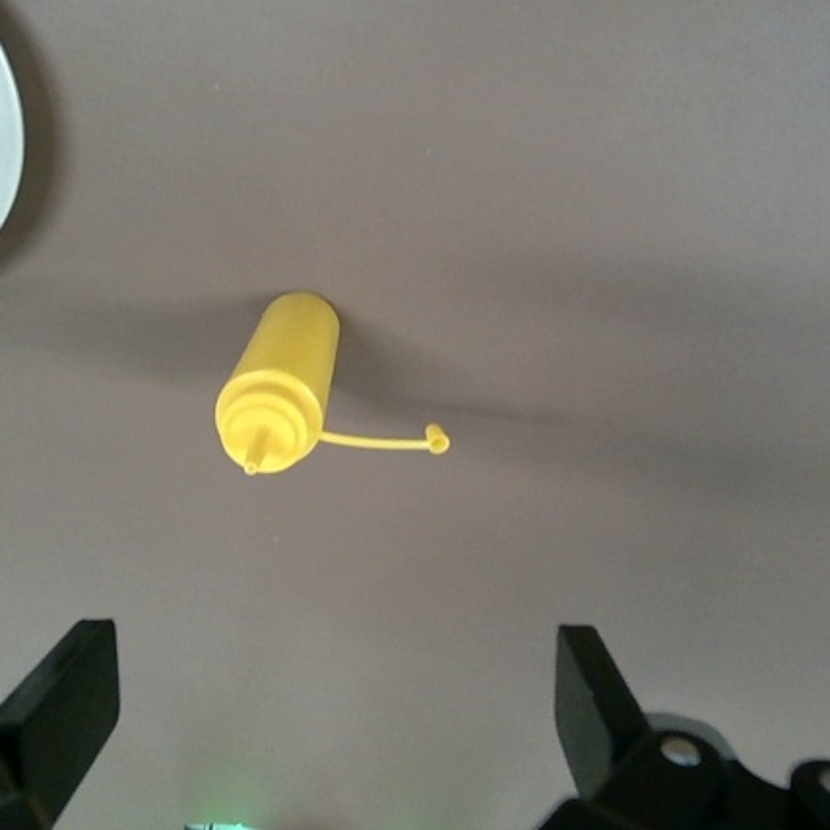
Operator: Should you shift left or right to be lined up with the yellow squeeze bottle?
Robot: From what I can see, left.
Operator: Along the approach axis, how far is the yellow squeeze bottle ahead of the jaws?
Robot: Estimated 16 centimeters.
